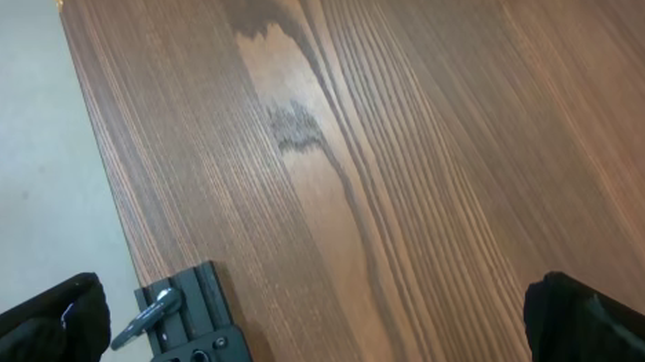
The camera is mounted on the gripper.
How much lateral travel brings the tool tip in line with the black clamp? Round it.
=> Left by 9 cm
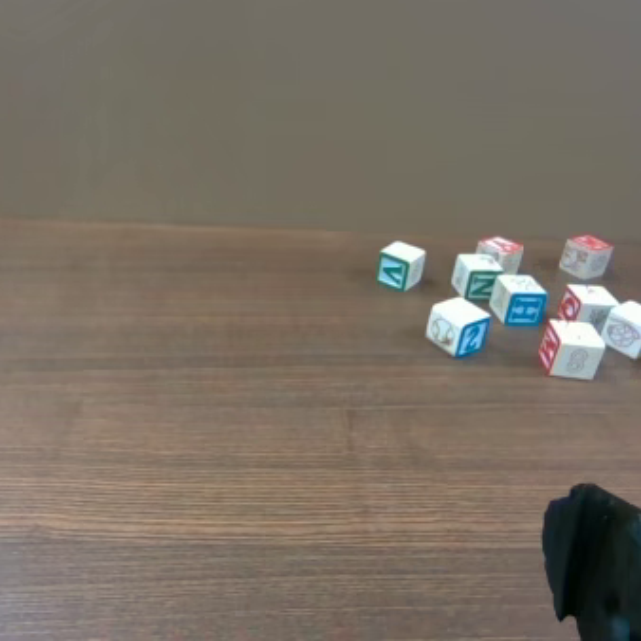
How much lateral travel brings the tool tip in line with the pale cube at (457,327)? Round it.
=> Right by 13 cm
